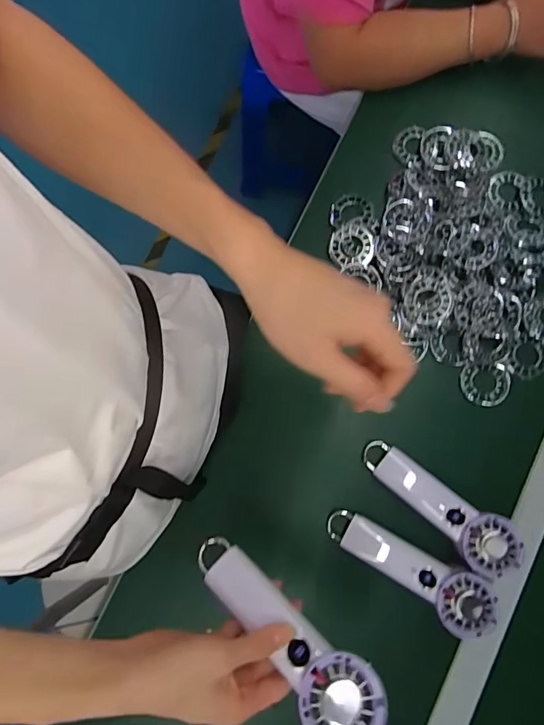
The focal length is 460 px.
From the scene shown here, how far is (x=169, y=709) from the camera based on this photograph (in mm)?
331

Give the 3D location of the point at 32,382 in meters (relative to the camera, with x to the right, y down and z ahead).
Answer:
(-0.127, 0.011, 0.241)

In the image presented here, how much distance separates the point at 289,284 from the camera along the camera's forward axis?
0.287 meters

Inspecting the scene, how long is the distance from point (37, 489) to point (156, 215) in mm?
195

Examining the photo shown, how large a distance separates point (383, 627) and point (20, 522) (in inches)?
21.20

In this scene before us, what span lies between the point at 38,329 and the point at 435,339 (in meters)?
0.475

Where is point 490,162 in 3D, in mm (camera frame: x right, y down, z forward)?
(297, -272, 617)

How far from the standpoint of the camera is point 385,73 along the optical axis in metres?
0.626

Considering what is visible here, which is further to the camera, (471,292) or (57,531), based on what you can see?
(471,292)

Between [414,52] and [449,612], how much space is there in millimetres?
687

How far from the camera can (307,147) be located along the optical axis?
116.5cm

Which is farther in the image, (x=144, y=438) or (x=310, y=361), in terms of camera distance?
(x=144, y=438)

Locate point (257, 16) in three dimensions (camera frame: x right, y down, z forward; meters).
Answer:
(-0.024, -0.592, 0.777)

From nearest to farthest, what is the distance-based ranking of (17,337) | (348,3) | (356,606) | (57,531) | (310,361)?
(17,337) → (310,361) → (57,531) → (348,3) → (356,606)

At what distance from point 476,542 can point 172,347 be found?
0.388 m

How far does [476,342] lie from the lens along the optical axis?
57.1cm

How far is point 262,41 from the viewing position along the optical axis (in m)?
0.831

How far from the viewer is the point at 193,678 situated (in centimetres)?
33.7

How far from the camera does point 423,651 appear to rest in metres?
0.610

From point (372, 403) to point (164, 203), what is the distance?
18.8cm

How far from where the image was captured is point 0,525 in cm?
29.4

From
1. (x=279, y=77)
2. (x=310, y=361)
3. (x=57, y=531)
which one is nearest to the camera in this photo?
(x=310, y=361)

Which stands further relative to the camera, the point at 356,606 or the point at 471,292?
the point at 356,606
